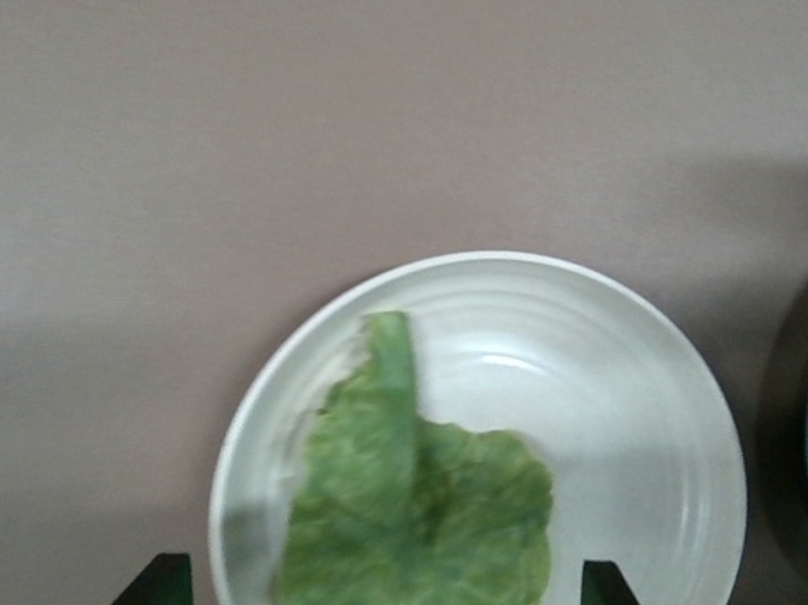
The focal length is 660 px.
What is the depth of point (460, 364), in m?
0.26
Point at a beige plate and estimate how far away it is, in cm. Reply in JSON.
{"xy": [629, 419], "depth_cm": 26.2}
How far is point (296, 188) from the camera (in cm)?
24.7
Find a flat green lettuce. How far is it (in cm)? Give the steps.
Position in the image: (414, 558)
Edge pixels: (305, 481), (547, 536)
Apparent span = √((547 - 305)² + (536 - 481)²) = 248 px
True span ≈ 9.6 cm
Distance from the camera = focal length × true span / apparent span = 660 × 9.6 / 248 = 25.5 cm
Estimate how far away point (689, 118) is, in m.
0.26
